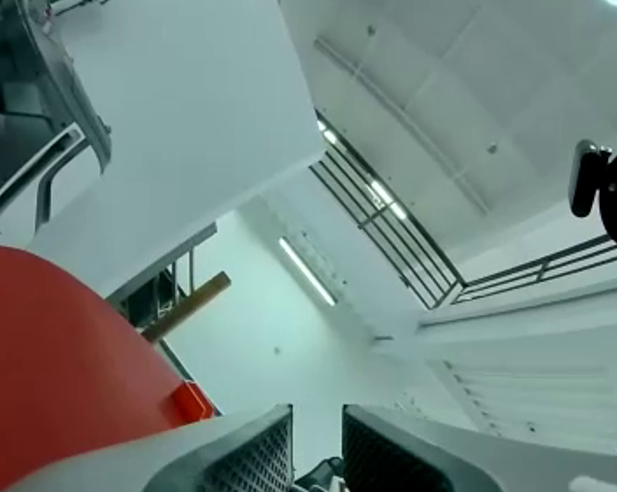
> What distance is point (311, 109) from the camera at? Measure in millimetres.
around 1635 millimetres
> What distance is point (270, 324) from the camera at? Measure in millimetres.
around 3909 millimetres
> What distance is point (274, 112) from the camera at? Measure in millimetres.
around 1536 millimetres
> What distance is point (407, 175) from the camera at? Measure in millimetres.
around 5897 millimetres
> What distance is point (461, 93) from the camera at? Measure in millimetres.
around 4003 millimetres
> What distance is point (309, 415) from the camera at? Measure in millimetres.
around 3599 millimetres
